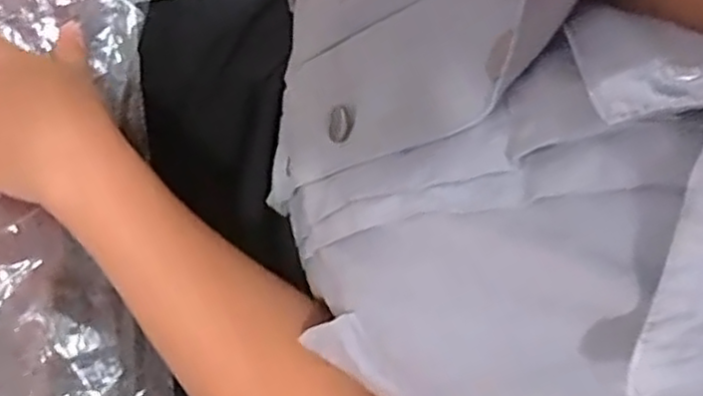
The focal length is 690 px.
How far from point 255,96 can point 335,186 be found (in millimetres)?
253

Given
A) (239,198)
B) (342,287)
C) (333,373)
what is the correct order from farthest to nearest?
1. (239,198)
2. (333,373)
3. (342,287)

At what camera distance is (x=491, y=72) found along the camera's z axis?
235mm

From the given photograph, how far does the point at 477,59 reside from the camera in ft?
0.802

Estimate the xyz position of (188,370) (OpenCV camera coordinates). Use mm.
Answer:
(-80, 85, 330)

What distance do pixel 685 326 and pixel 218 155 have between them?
0.386 m

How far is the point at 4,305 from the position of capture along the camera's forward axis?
1.233ft

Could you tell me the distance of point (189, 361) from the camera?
33.2 centimetres

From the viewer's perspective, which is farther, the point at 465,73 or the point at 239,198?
the point at 239,198

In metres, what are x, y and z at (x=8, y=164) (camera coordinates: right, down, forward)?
(-0.187, -0.019, 0.356)

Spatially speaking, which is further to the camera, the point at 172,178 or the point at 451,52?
the point at 172,178

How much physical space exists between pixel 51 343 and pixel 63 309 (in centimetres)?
2.1

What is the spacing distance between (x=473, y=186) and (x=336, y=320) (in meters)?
0.088

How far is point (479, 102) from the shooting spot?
0.243m

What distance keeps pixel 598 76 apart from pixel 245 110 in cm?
37.2

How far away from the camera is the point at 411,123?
10.35 inches

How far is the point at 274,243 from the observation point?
1.570 feet

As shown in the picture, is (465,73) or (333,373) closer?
(465,73)

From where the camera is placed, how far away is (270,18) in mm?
549

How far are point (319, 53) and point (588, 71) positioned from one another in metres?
0.135

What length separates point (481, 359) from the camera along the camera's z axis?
0.228 meters

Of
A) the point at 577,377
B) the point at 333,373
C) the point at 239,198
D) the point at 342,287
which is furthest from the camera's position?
the point at 239,198

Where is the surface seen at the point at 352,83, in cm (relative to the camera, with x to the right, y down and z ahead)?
(-0.1, -4.5, 28.1)
